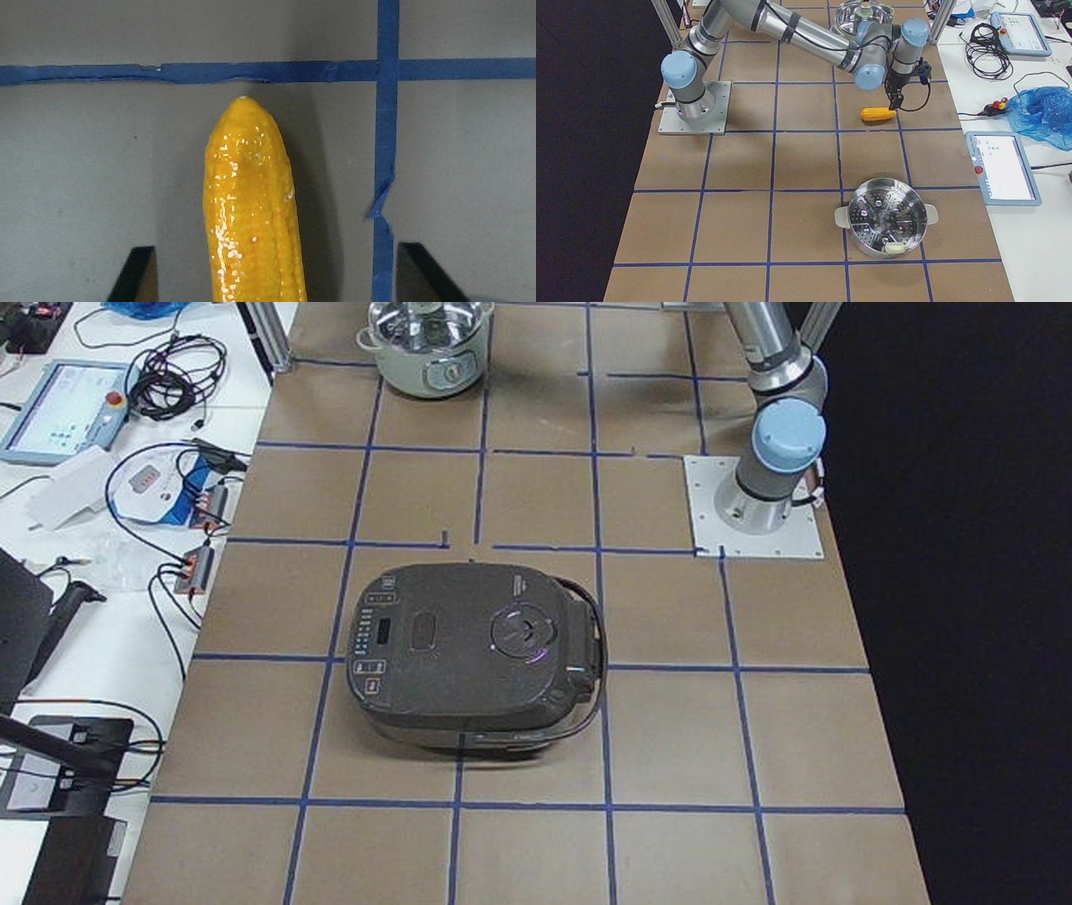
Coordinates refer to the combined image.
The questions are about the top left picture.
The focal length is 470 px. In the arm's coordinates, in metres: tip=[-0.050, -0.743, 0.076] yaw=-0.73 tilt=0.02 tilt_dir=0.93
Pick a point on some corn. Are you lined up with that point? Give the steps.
Corn: pixel (257, 225)
Going straight down, the gripper lands at: (269, 227)
Error right in the picture ≈ -0.005 m
Error up in the picture ≈ 0.001 m
Picture right, in the arm's axes = (cos(yaw), sin(yaw)) = (cos(-0.73), sin(-0.73)) = (0.745, -0.667)
Picture up, in the arm's axes = (-sin(yaw), cos(yaw)) = (0.667, 0.745)
Move = error right * picture right + error up * picture up = -0.005 * (0.745, -0.667) + 0.001 * (0.667, 0.745) = (-0.003, 0.004) m
New position = tip + move = (-0.050, -0.743) + (-0.003, 0.004) = (-0.053, -0.739) m
Length of the move = sqrt((-0.003)^2 + 0.004^2) = 0.005 m
Lined up (within 0.02 m)? 0.005 < 0.02, so yes
